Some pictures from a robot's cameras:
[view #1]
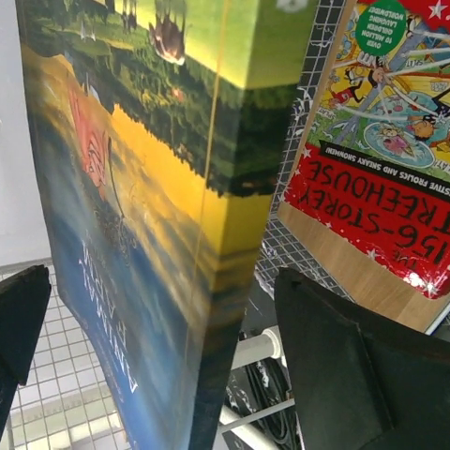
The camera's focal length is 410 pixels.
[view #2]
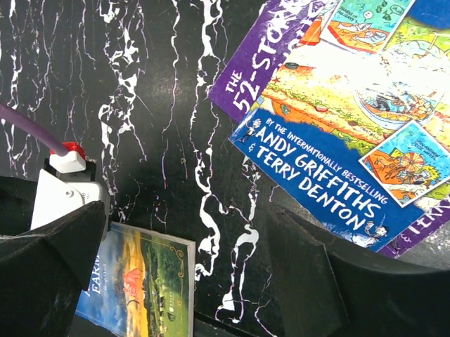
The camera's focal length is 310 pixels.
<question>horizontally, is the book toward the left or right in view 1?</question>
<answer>right</answer>
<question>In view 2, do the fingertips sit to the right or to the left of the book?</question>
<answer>right</answer>
